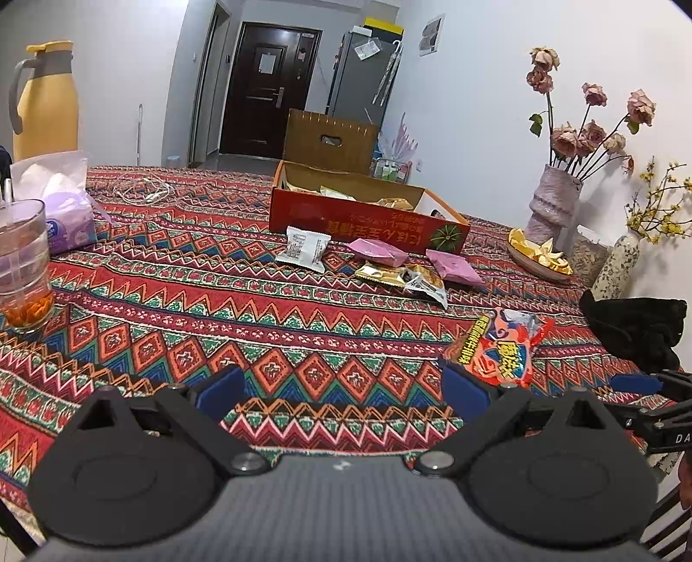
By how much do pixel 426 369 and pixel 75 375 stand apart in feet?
1.012

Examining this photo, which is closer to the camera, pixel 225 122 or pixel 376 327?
pixel 376 327

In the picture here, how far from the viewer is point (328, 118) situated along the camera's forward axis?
1251 mm

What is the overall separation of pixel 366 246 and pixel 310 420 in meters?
0.269

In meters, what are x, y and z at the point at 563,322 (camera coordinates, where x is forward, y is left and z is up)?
(0.440, -0.361, -0.057)

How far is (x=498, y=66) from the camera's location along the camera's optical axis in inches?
44.98

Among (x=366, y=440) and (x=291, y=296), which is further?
(x=291, y=296)

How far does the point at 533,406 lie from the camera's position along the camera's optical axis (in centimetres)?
8.1

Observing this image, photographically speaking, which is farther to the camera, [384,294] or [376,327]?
[384,294]

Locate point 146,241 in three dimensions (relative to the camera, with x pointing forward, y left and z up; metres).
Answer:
(0.373, 0.265, 0.063)

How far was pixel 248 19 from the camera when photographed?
328.1 centimetres

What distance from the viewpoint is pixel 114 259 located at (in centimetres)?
31.8

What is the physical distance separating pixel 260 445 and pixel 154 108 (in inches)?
116.27

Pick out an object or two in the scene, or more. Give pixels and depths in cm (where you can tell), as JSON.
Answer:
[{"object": "white-orange packet", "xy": [426, 283], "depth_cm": 40.7}, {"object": "gold packet", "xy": [381, 273], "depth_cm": 40.2}, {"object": "large red snack bag", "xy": [498, 346], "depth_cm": 30.3}, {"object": "black cloth", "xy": [636, 329]}, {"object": "purple tissue pack", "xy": [65, 208]}, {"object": "red cardboard box", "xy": [368, 225], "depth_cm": 48.7}]

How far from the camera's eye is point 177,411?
76mm

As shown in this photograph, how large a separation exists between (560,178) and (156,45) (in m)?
2.967

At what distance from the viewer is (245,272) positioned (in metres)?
0.365

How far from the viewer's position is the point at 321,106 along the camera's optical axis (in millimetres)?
4283
